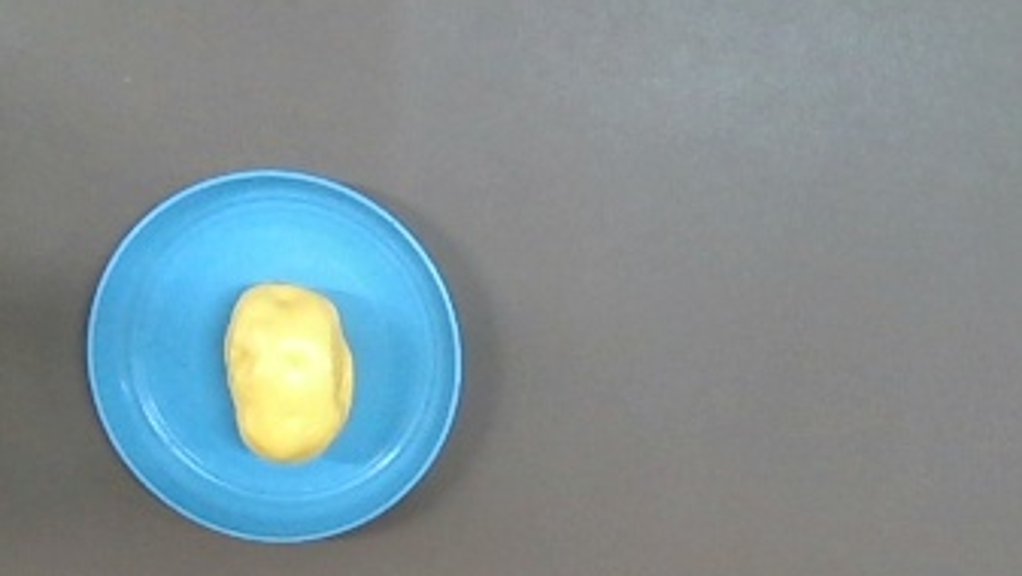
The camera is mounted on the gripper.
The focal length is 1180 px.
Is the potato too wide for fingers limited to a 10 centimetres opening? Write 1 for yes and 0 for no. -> 0
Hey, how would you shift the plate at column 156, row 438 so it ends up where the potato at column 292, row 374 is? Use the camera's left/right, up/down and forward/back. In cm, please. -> 8.4 to the right / 3.2 up / 5.8 back
